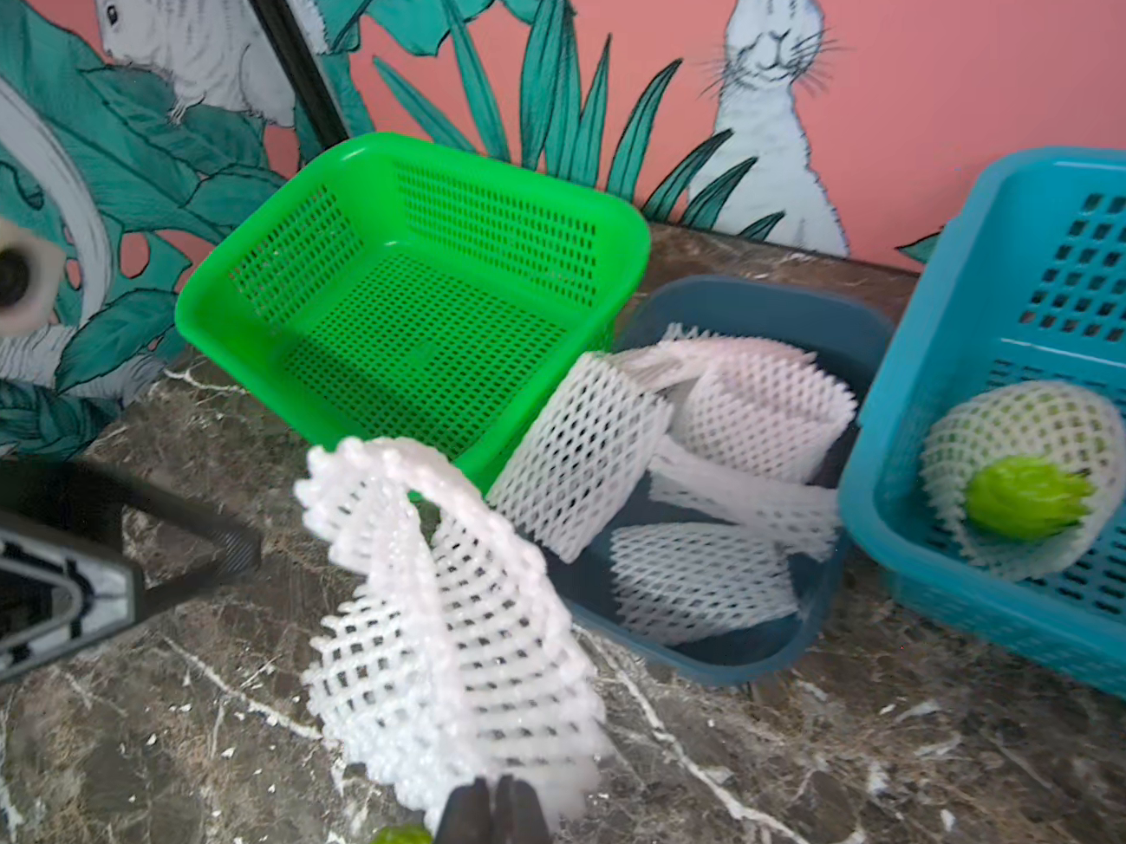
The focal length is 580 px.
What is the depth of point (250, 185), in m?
0.698
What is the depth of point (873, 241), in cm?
45.1
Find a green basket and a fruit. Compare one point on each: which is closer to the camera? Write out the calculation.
Green basket: at (417, 286), depth ≈ 57.3 cm
Fruit: at (1024, 499), depth ≈ 27.3 cm
Depths: 27.3 < 57.3
Closer to the camera: fruit
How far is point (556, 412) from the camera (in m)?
0.327
